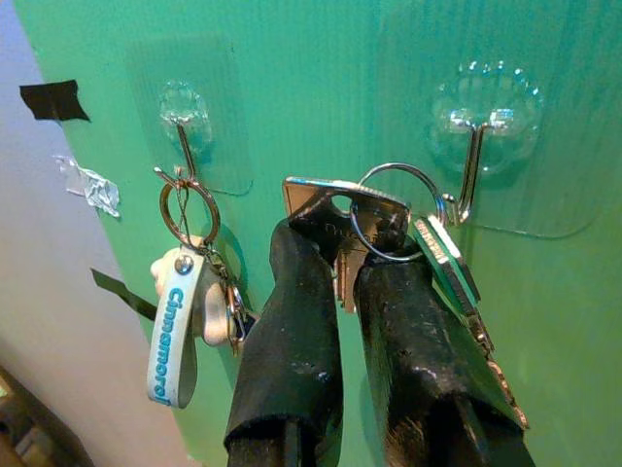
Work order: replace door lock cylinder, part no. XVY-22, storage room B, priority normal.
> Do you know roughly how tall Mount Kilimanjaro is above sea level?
About 5,895 metres
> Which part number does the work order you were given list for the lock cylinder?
XVY-22
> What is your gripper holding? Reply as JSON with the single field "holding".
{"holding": "key"}
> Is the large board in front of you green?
Yes, it's green.
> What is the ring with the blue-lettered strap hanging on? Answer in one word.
Hook
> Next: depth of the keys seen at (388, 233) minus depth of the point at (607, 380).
About -0.024 m
